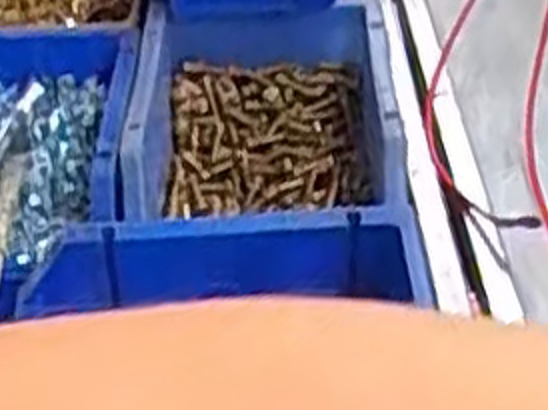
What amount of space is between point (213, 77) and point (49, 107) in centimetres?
8.5

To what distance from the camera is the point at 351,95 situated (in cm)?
64.7

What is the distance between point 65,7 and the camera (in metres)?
0.73

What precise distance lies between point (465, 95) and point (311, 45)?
0.437ft

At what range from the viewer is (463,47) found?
78.5 cm

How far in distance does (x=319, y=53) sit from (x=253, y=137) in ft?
0.23

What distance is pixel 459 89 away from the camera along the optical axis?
764 mm

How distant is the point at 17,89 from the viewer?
638 mm

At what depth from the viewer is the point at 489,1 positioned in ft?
2.71

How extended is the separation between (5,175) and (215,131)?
11.2cm

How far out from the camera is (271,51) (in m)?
0.66

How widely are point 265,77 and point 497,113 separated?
0.17 m

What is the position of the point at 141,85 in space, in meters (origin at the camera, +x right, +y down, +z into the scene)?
(-0.061, -0.055, 0.582)

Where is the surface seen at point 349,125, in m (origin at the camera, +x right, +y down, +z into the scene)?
(0.038, -0.040, 0.639)

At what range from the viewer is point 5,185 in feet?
1.93

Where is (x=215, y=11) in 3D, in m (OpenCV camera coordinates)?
(-0.030, -0.098, 0.634)

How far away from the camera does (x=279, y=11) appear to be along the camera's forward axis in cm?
64.6
